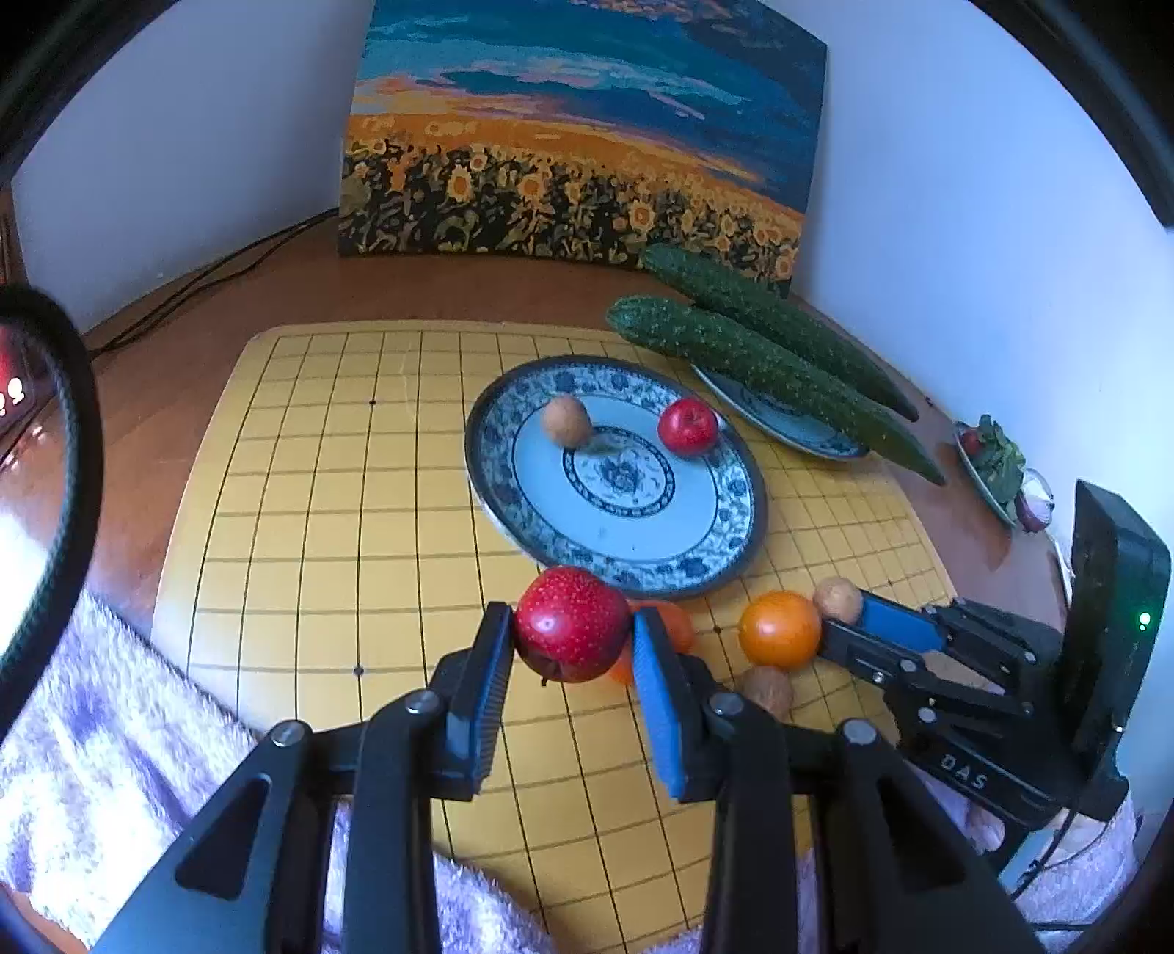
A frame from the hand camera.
Camera-frame coordinates of the red apple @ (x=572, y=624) (x right, y down, z forward), in cm?
(0.1, 3.0, 10.7)
Give three numbers, x, y, z, in cm: the position of the sunflower painting relative to the camera, with axes x right, y down, z forward.
(1.1, -32.8, 30.0)
